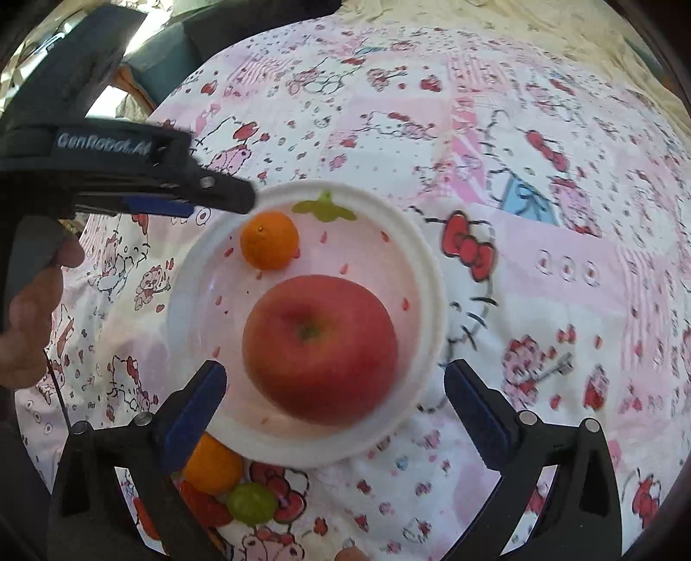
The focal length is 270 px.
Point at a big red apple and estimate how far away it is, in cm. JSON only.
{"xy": [318, 347], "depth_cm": 10.8}
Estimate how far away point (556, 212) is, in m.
0.14
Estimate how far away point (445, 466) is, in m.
0.12
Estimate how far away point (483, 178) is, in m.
0.17
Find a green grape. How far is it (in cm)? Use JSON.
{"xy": [251, 502], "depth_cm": 11.8}
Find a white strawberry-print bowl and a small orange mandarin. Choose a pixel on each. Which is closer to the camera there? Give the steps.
White strawberry-print bowl: pixel (432, 275), depth ≈ 15.4 cm
Small orange mandarin: pixel (270, 241), depth ≈ 17.6 cm
Depths: 15.4 < 17.6
Closer: white strawberry-print bowl
